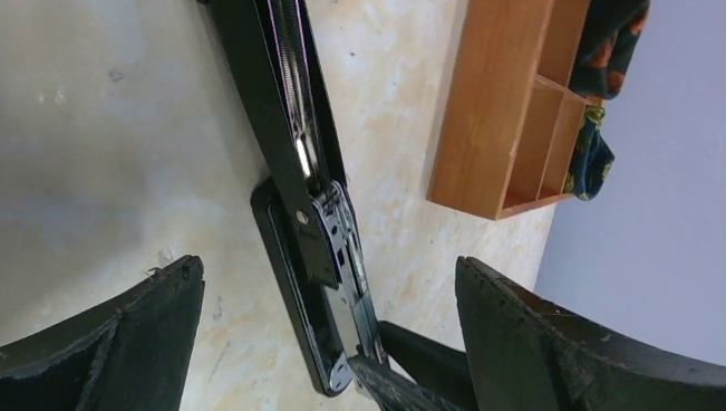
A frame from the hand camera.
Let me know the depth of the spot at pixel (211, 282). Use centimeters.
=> The depth is 18.2 centimeters.
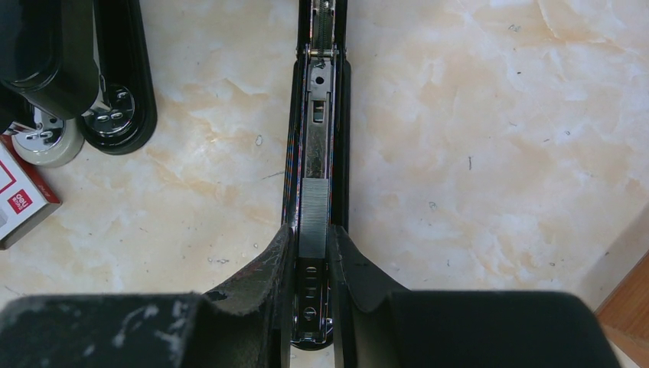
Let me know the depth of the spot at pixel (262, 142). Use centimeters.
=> The depth is 18.4 centimeters.
